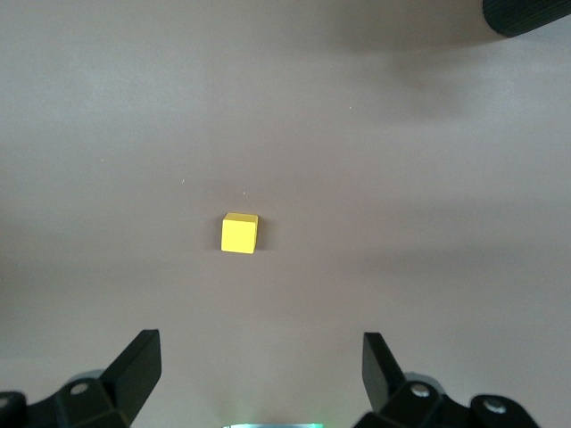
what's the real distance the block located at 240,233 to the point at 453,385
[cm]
approx. 49.3cm
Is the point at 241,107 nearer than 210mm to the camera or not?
nope
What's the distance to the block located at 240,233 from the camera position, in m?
approx. 0.523m
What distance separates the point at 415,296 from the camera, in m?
approx. 0.596m
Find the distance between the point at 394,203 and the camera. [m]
approx. 0.558m
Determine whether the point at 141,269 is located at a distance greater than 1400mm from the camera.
nope
